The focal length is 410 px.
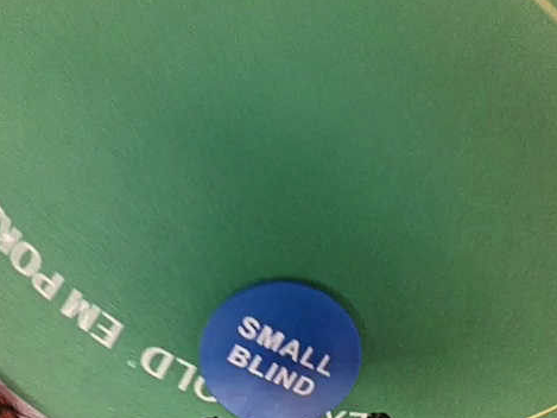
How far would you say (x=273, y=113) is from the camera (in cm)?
11.0

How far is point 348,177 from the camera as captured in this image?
113mm

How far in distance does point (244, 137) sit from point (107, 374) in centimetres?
8.6

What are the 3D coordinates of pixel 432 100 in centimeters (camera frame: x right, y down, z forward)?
(4.5, -3.2, 11.1)

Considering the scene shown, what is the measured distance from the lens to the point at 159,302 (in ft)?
0.38

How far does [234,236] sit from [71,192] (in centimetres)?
5.0

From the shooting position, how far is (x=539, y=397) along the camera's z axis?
0.13 m

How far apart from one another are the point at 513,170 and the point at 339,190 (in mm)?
58

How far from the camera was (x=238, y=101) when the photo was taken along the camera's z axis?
10.9cm

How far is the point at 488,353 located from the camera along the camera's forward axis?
0.400 feet

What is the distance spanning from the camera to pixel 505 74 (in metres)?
0.11

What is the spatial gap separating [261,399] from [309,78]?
9.6 cm

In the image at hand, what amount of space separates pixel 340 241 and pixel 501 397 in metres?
0.09

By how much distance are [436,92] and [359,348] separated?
80 mm

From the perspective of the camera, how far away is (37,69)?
0.10 meters

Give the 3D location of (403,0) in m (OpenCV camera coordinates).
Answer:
(0.036, -0.062, 0.107)

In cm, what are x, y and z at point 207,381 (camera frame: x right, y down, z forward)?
(-2.2, 5.2, 11.6)

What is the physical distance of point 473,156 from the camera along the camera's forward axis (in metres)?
0.11
